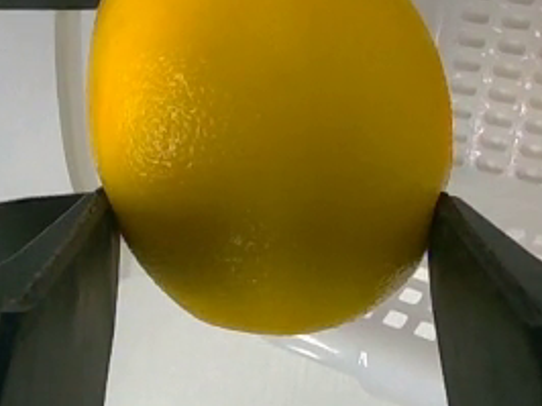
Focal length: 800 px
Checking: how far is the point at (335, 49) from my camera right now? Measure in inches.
4.8 in.
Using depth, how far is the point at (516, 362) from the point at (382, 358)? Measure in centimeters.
15.2 cm.
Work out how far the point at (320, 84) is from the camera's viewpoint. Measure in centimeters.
12.1 cm.
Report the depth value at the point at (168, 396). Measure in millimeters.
420 mm.
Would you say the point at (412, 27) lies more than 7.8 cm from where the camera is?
Yes.
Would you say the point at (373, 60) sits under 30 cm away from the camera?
Yes.
